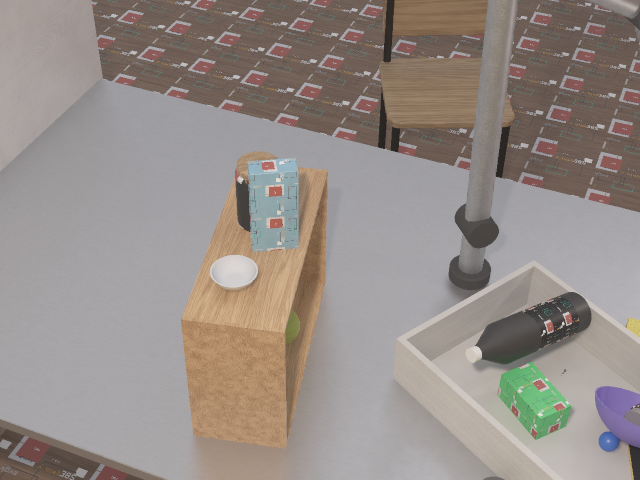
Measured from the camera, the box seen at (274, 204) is 6 ft away.
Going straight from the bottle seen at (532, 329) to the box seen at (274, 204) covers 2 ft.
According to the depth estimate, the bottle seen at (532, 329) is 7 ft from the camera.
